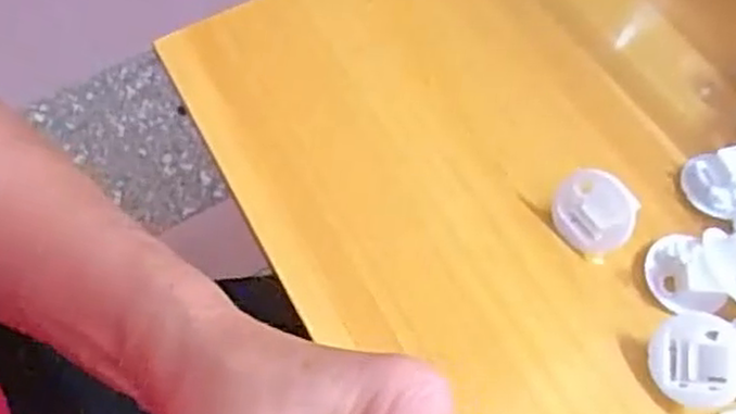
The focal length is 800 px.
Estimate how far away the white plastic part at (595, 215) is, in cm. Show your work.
Edge pixels: (562, 180), (625, 243)
True size ≈ 3.6 cm
Apparent size = √((625 - 562)² + (243 - 180)²) = 89 px
Distance from the camera = focal length × true size / apparent size = 800 × 3.6 / 89 = 32.4 cm
